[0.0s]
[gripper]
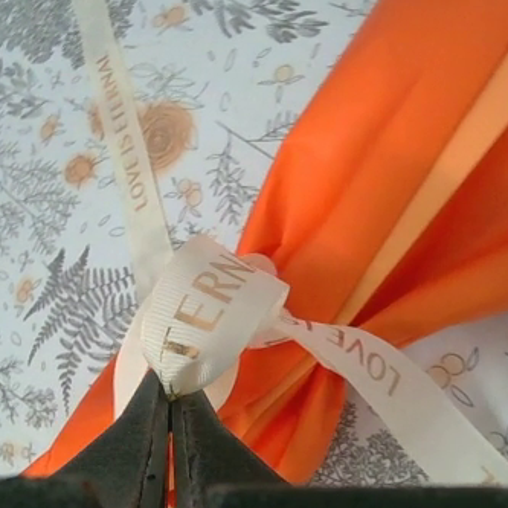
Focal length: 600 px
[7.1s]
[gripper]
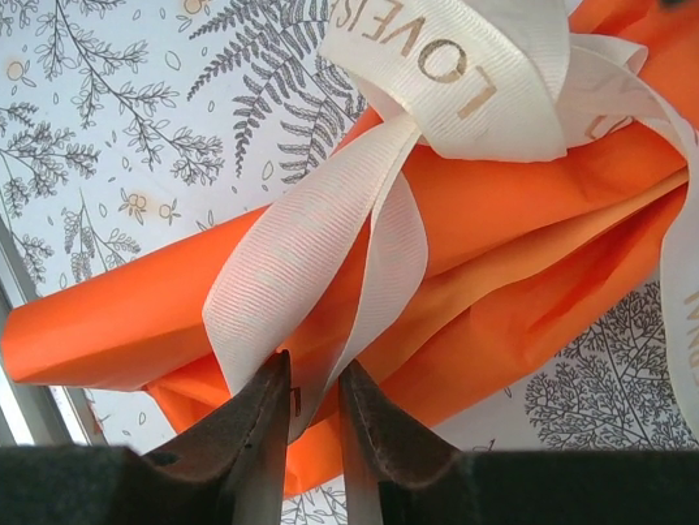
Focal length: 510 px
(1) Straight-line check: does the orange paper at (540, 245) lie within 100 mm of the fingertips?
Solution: Yes.
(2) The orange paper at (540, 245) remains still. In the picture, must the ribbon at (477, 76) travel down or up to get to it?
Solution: Down.
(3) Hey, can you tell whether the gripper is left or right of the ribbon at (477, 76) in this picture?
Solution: Left.
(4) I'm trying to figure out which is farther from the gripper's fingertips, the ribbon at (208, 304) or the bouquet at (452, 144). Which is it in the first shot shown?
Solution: The bouquet.
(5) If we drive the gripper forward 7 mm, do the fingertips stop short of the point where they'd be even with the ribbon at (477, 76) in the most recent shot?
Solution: Yes.
